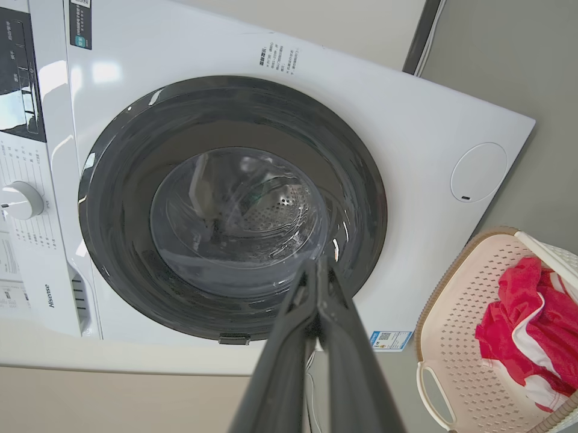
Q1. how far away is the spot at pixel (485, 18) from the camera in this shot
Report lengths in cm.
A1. 69.6 centimetres.

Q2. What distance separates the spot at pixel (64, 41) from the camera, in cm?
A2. 42.1 centimetres.

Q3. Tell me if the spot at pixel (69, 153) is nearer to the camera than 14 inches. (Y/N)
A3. N.

